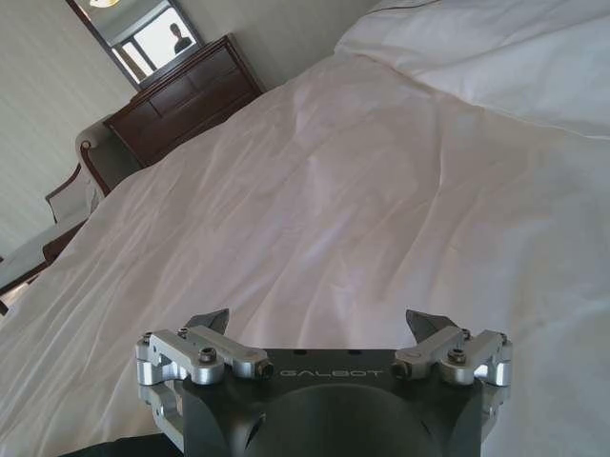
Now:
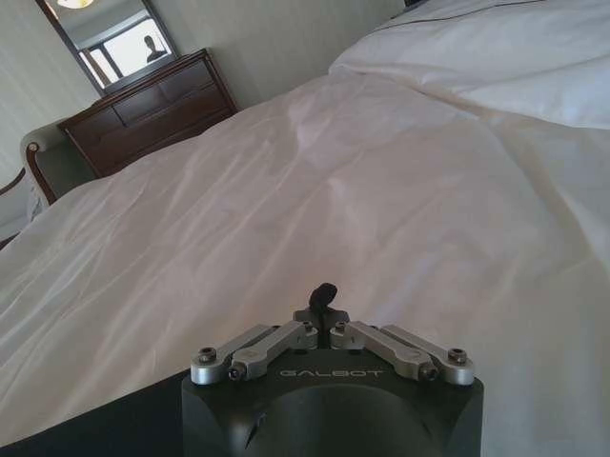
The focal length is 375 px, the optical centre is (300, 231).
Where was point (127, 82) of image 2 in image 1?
[160, 74]
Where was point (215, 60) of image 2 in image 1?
[237, 44]
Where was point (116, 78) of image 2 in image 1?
[150, 71]
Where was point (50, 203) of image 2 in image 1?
[105, 193]
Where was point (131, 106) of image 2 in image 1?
[164, 97]
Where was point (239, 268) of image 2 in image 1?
[244, 225]
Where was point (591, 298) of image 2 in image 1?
[422, 220]
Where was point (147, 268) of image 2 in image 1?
[184, 233]
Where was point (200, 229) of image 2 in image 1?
[220, 202]
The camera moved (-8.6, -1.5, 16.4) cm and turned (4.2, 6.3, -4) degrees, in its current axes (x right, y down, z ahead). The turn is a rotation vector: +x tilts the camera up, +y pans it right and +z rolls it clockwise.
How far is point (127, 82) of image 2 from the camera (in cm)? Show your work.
In image 1: (160, 74)
Lens distortion: small
Corrected for the turn = (160, 74) rotated by (-4.2, -6.3, 4) degrees = (127, 88)
Parallax in y = 88 - 82 = 6 px, too small to triangulate
Depth ~ 290.5 cm
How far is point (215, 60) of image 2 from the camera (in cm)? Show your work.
In image 1: (237, 44)
Lens distortion: small
Corrected for the turn = (237, 44) rotated by (-4.2, -6.3, 4) degrees = (209, 68)
Parallax in y = 68 - 60 = 8 px, too small to triangulate
Depth ~ 296.8 cm
